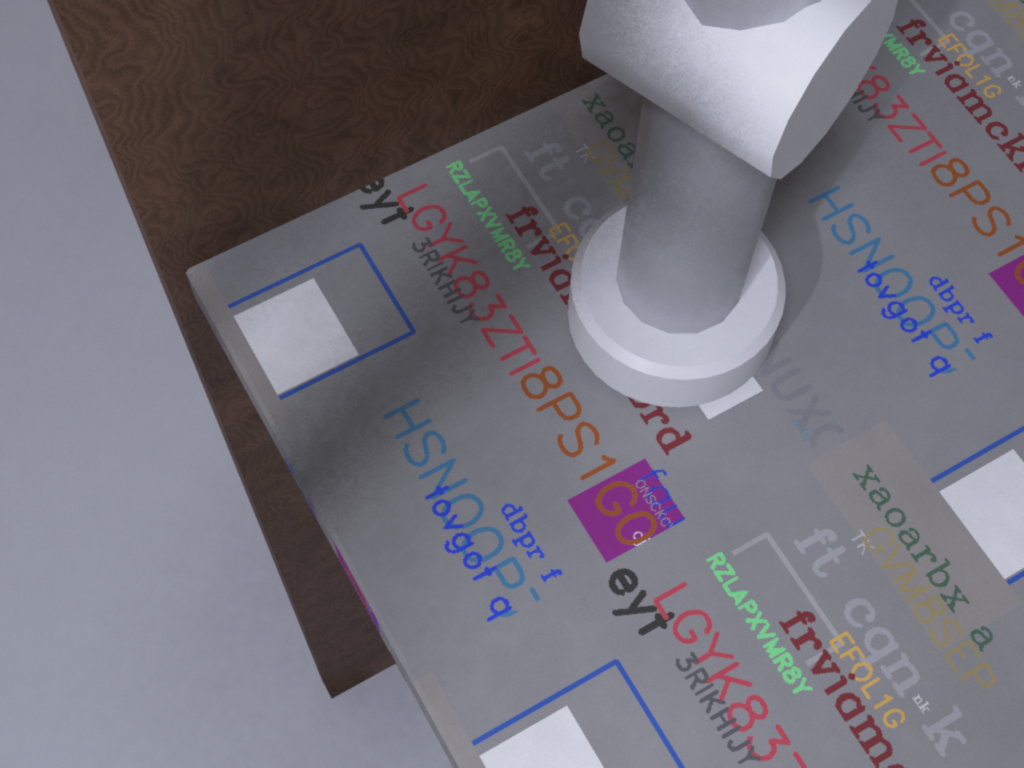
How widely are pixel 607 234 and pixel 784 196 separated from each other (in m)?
0.102

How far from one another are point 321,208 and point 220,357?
11.1 centimetres

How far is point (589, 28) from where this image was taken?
473 millimetres

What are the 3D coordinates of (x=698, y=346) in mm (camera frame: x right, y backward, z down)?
(77, -613, -16)

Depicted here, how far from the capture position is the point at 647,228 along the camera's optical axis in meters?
0.560

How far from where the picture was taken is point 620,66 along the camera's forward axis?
0.477m

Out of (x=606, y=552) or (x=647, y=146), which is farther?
(x=606, y=552)

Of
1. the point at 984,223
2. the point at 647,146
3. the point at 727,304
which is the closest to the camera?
the point at 647,146

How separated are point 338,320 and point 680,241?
6.91 inches

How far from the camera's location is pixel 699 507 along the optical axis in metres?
0.619

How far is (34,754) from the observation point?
133.2 centimetres

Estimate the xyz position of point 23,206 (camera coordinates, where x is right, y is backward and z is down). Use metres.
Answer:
(-0.523, -1.584, -0.190)

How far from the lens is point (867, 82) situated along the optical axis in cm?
71.6

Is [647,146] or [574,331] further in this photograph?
[574,331]

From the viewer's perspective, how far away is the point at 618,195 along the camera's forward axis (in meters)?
0.686

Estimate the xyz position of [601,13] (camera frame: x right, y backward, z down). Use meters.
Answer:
(0.028, -0.466, -0.117)

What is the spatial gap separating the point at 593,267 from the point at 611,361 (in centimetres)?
4.2

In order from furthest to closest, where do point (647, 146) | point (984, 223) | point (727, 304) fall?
point (984, 223) > point (727, 304) > point (647, 146)

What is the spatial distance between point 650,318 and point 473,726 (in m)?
0.179

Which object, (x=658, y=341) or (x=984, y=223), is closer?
(x=658, y=341)

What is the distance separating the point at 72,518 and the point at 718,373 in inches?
38.35

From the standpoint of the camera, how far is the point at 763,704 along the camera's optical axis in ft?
1.913

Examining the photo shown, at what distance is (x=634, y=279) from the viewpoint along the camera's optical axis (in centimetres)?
59.7
